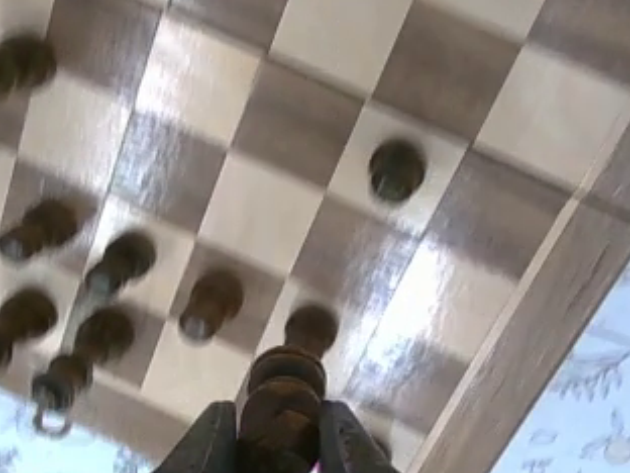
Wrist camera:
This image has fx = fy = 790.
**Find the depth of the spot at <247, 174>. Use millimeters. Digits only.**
234

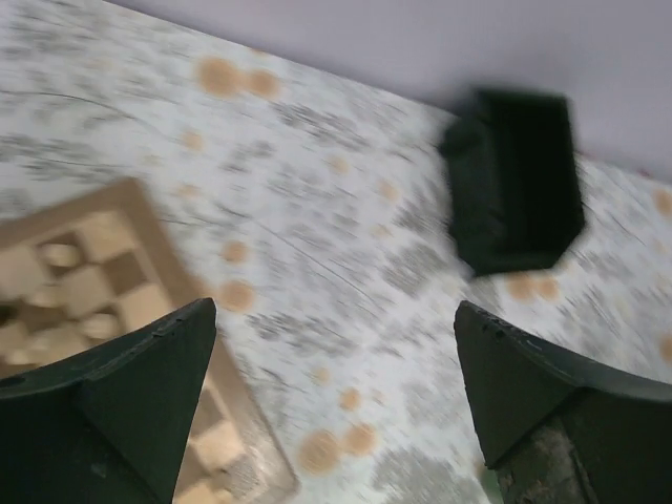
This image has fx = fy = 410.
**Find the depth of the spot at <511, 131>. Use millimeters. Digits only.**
453

